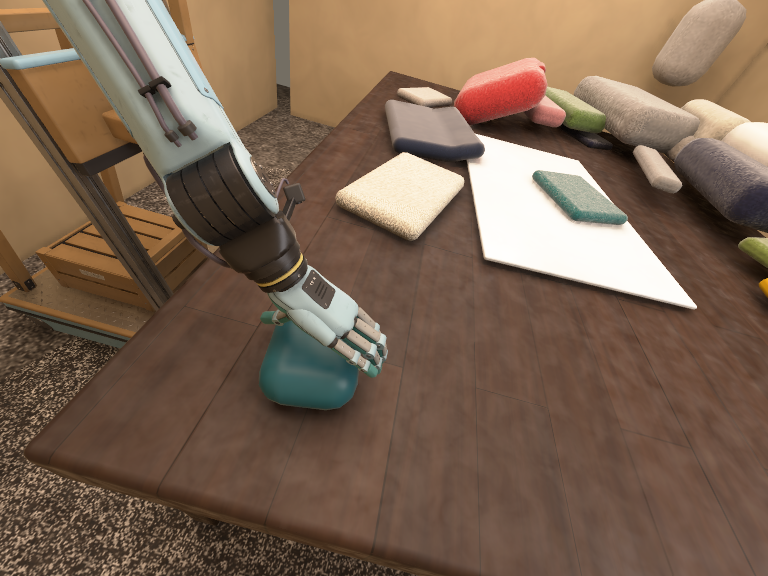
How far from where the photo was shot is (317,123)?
3.052 m

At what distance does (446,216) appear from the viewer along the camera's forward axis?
0.916 metres

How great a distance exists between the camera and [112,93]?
0.246 metres

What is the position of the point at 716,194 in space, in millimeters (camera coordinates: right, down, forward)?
(1257, -354, 1171)

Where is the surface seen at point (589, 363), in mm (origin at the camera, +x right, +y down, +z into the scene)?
(415, 153, 626)

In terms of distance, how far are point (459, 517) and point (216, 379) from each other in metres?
0.384

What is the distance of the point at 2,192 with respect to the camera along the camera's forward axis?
1.201 meters

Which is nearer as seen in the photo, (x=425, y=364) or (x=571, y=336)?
(x=425, y=364)

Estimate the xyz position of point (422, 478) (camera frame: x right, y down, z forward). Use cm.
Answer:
(5.2, 25.9, 42.1)

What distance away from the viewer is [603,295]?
2.618 feet

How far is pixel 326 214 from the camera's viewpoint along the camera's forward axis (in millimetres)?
802

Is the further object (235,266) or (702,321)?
(702,321)

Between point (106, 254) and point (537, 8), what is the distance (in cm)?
304.5

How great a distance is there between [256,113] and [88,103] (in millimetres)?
2536

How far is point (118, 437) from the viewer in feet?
1.262

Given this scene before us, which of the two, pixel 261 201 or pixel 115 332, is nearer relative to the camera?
pixel 261 201

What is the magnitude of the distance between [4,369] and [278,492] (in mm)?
1314

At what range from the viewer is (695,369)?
2.216 ft

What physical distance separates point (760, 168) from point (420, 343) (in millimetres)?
1499

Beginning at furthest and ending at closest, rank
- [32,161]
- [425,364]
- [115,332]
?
[32,161]
[115,332]
[425,364]

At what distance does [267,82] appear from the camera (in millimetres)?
2830

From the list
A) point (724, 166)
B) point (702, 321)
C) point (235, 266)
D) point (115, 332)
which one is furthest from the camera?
point (724, 166)

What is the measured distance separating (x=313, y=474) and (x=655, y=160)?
70.59 inches
